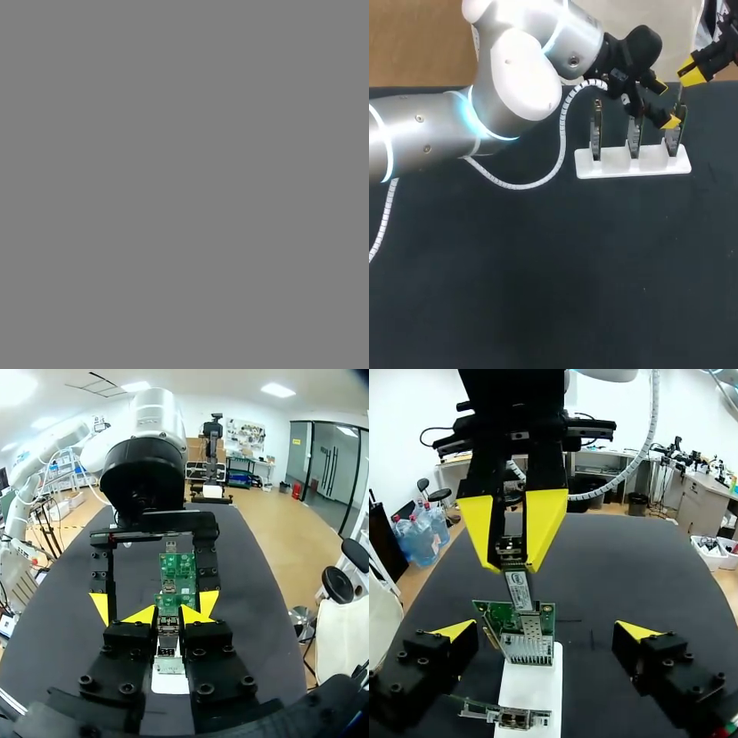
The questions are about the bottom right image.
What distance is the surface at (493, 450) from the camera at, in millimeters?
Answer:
It's roughly 104 mm from the lens.
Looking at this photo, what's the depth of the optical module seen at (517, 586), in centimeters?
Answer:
It's about 10 cm away.
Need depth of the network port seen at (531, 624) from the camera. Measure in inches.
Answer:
Around 6 in.
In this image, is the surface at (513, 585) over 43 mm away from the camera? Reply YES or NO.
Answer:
YES
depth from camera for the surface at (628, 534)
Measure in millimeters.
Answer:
It's roughly 485 mm from the lens.
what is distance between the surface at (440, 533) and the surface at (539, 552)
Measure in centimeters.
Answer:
191 cm
